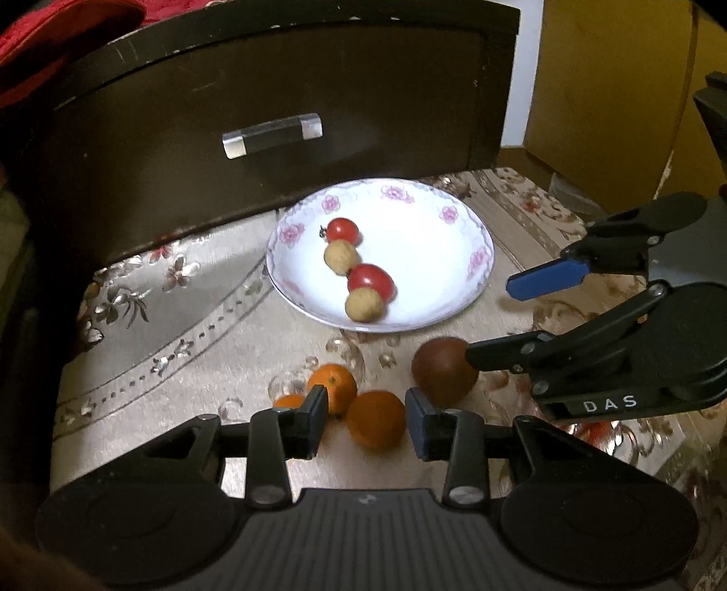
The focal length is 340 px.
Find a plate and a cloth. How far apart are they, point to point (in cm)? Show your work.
Plate: at (454, 255), depth ≈ 27.4 cm
Cloth: at (182, 318), depth ≈ 25.6 cm
Gap in the image plane ≈ 23.5 cm
Depth gap = 27.4 − 25.6 = 1.8 cm
Straight-line distance = √(gap in the image plane² + depth gap²) = √(23.5² + 1.8²) = 23.6 cm
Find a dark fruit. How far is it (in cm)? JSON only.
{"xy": [443, 369], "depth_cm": 18.6}
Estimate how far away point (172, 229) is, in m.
0.30
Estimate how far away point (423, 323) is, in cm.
21.1
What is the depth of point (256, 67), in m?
0.22
